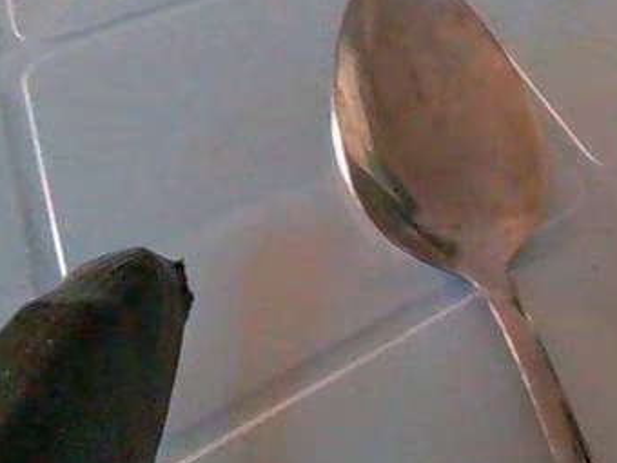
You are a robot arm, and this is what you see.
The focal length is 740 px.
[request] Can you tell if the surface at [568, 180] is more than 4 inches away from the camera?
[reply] Yep.
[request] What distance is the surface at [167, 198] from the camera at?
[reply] It's roughly 5.6 inches from the lens.
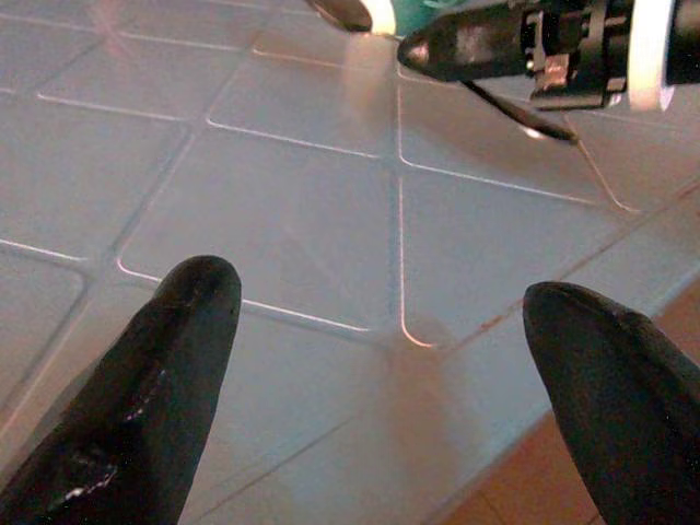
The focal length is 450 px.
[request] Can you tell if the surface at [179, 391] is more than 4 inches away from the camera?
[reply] Nope.
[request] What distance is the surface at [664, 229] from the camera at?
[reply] It's roughly 7.7 inches from the lens.
